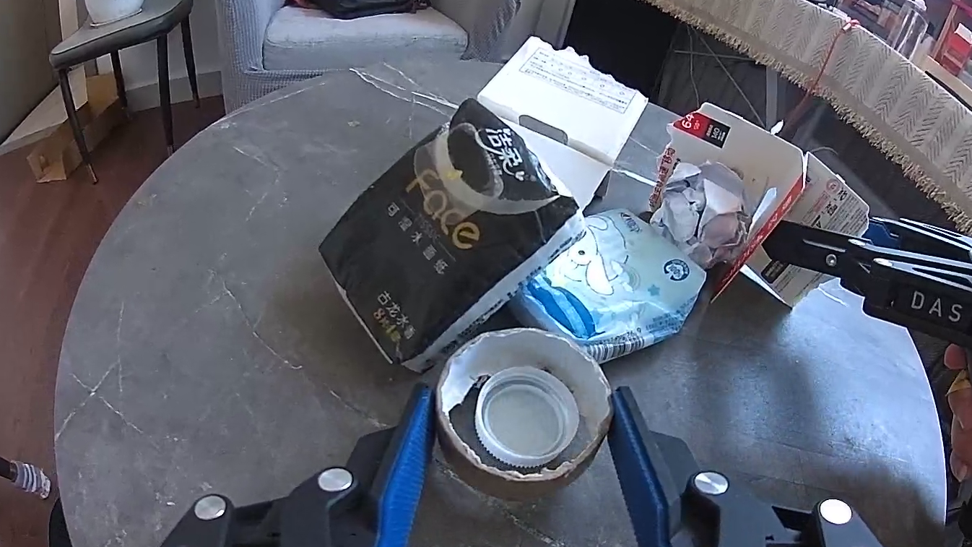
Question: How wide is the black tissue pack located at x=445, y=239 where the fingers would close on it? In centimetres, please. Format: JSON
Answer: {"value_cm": 7.5}

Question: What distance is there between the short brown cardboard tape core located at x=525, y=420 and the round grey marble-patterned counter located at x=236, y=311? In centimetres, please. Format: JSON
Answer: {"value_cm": 11.0}

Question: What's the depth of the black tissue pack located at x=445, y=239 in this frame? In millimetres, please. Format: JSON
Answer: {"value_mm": 128}

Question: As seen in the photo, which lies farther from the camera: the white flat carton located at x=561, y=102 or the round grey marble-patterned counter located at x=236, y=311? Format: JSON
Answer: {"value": "white flat carton"}

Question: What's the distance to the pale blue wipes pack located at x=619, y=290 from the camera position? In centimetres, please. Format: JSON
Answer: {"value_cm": 16.9}

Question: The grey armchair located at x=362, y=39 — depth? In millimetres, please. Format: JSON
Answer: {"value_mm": 824}

